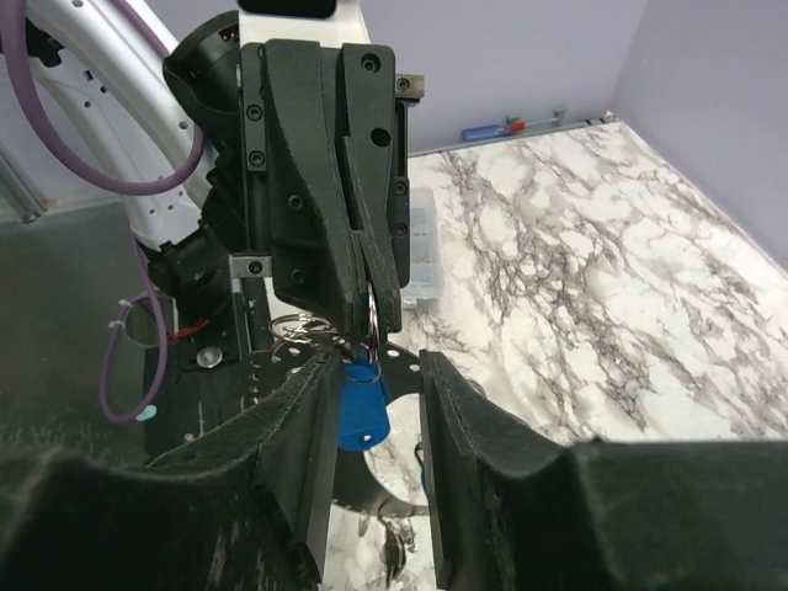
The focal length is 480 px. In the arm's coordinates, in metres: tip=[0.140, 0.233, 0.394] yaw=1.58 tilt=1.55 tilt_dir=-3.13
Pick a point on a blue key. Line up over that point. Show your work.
Blue key: at (365, 400)
Where the gripper would land: (379, 386)
Error right in the image ≈ -0.005 m
Error up in the image ≈ -0.002 m
Image right, in the arm's axes = (cos(yaw), sin(yaw)) = (cos(1.58), sin(1.58)) = (-0.009, 1.000)
Image up, in the arm's axes = (-sin(yaw), cos(yaw)) = (-1.000, -0.009)
Move = error right · image right + error up · image up = -0.005 · (-0.009, 1.000) + (-0.002) · (-1.000, -0.009) = (0.002, -0.005) m
Goal = tip + move = (0.140, 0.233) + (0.002, -0.005) = (0.142, 0.228) m
Length of the move = √(0.002² + (-0.005)²) = 0.005 m
Lined up before moving (within 0.02 m)? 0.005 < 0.02, so yes
